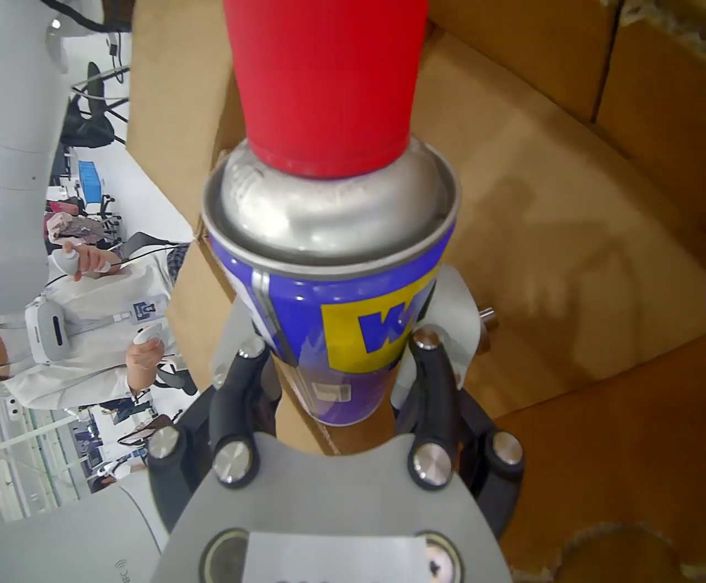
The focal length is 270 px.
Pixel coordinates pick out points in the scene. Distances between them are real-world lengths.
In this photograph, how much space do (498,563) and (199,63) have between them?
0.808ft

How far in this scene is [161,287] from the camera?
2.596 feet

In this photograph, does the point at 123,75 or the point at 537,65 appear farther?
the point at 123,75

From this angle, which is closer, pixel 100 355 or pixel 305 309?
pixel 305 309

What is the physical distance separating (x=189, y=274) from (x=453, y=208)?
0.809 ft

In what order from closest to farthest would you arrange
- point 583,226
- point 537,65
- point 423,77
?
1. point 537,65
2. point 583,226
3. point 423,77

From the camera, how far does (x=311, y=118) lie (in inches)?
1.85

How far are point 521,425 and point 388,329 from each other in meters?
0.225

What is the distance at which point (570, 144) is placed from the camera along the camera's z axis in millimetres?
164

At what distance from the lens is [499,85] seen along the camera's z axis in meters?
0.181

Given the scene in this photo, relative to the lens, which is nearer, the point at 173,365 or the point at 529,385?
the point at 529,385

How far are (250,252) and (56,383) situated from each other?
1.003 meters

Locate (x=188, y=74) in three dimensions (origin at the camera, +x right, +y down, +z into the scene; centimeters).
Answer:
(-9.8, -13.6, 16.2)

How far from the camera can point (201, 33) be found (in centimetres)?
14.5

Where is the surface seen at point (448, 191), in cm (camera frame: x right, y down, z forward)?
(2.8, -2.4, 6.7)

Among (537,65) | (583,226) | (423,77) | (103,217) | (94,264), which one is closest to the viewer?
(537,65)

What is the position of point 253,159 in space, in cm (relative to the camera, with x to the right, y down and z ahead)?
(-2.0, -2.9, 6.0)

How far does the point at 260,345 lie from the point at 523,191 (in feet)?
0.706

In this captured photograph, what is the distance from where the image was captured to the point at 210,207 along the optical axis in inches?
2.51

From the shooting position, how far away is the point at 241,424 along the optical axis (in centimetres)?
6.7

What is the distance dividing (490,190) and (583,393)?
176mm

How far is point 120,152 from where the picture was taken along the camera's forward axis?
2.631 metres

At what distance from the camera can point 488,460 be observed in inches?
2.53
